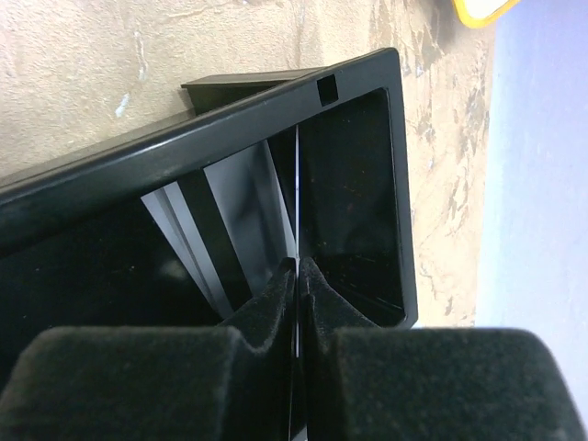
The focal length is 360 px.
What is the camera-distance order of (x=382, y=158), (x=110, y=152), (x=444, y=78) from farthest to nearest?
1. (x=444, y=78)
2. (x=382, y=158)
3. (x=110, y=152)

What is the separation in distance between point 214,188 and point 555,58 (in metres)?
0.335

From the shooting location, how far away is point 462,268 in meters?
0.395

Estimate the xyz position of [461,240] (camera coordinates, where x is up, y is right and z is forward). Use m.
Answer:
(-0.015, 0.168, 0.373)

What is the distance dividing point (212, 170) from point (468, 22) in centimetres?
20.1

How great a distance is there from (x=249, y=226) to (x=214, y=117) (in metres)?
0.099

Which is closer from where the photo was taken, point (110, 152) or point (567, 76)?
point (110, 152)

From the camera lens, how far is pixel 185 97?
14.9 cm

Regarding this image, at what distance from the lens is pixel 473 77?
30.6 cm

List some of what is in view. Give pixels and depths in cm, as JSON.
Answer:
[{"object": "tray", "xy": [276, 120], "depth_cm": 8.7}, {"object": "credit card", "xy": [299, 197], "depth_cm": 17.4}]

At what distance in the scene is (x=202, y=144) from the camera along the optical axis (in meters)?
0.077

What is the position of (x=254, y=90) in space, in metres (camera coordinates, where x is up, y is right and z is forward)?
(0.041, -0.014, 0.110)

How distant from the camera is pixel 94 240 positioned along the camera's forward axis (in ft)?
0.441

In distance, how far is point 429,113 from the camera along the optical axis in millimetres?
274

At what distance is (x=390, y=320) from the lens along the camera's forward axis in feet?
0.500

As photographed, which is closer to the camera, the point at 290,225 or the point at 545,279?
the point at 290,225

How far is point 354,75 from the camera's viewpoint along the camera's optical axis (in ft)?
0.329

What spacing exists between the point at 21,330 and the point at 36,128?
0.234ft
